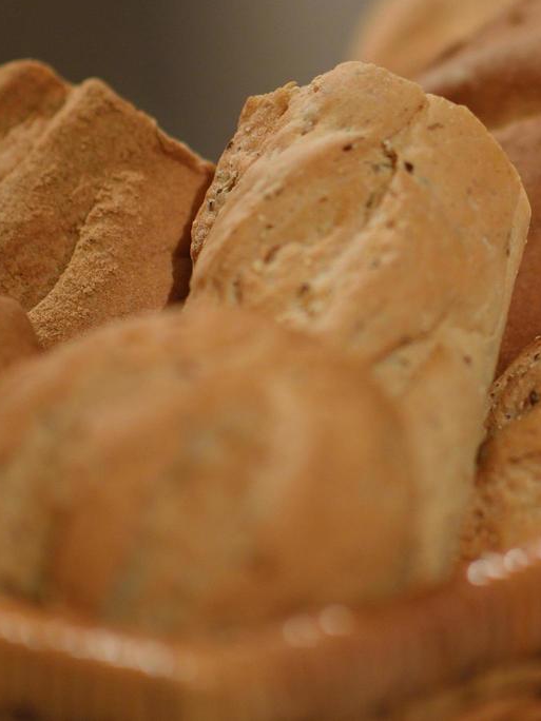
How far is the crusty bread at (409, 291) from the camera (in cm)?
66.4
